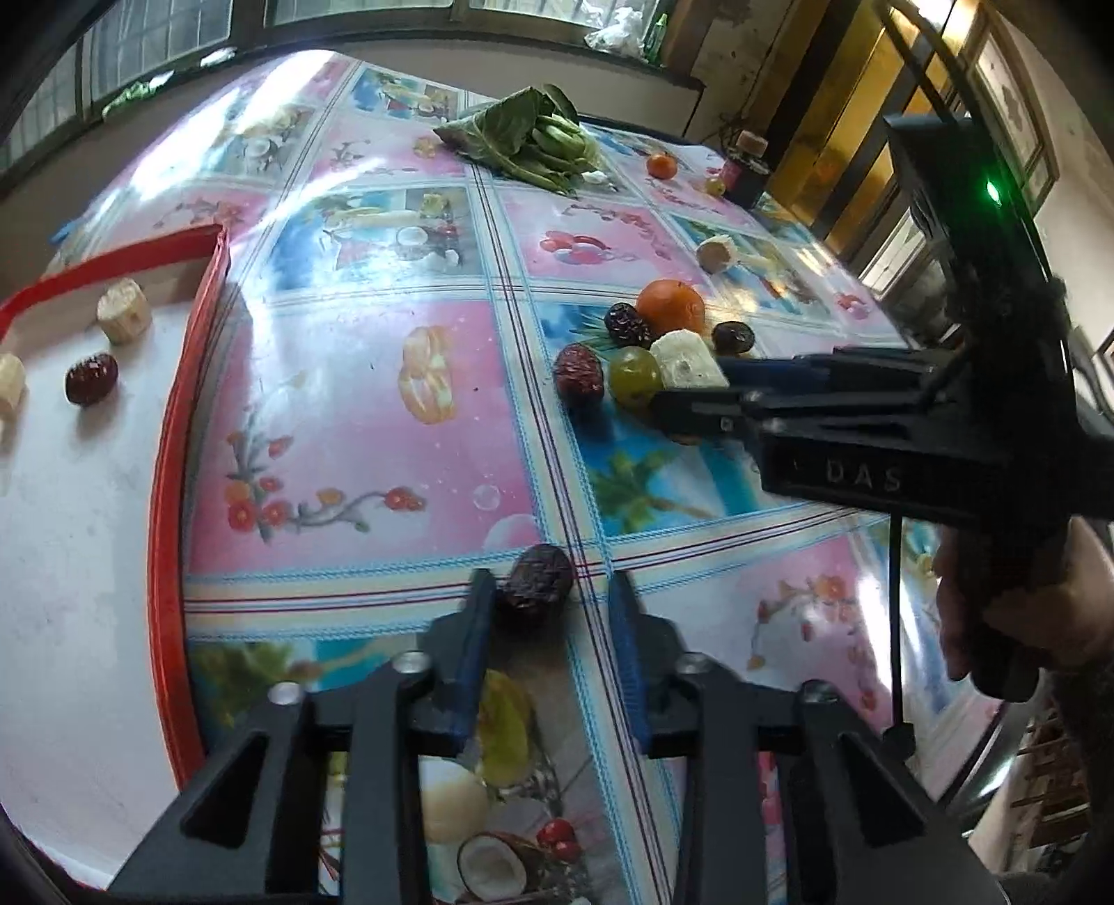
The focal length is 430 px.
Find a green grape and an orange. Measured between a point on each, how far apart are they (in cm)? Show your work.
Green grape: at (632, 372), depth ~ 16.9 cm
Orange: at (667, 303), depth ~ 18.7 cm
Difference across the image ~ 4.5 cm
Depth difference = 18.7 - 16.9 = 1.8 cm
Total distance = sqrt(difference across the image**2 + depth difference**2) = sqrt(4.5**2 + 1.8**2) = 4.8 cm
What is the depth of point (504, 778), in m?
0.099
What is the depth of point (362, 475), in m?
0.137
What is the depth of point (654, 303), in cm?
19.0
